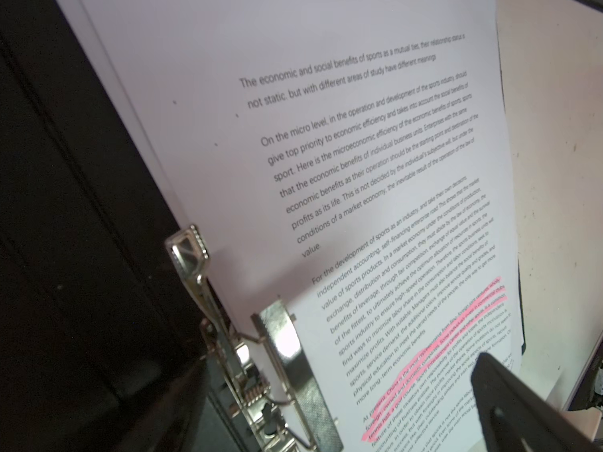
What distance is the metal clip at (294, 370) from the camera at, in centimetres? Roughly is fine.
Along the camera's viewing axis, the metal clip at (294, 370) is 9 centimetres out.

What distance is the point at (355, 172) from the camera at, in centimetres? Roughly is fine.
Along the camera's viewing axis, the point at (355, 172) is 13 centimetres out.

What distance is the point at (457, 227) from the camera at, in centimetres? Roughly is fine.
Along the camera's viewing axis, the point at (457, 227) is 17 centimetres out.

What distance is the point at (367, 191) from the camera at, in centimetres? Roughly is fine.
Along the camera's viewing axis, the point at (367, 191) is 13 centimetres out.

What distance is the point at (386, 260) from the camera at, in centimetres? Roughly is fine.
Along the camera's viewing axis, the point at (386, 260) is 14 centimetres out.

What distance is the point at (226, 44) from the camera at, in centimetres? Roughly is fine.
Along the camera's viewing axis, the point at (226, 44) is 10 centimetres out.

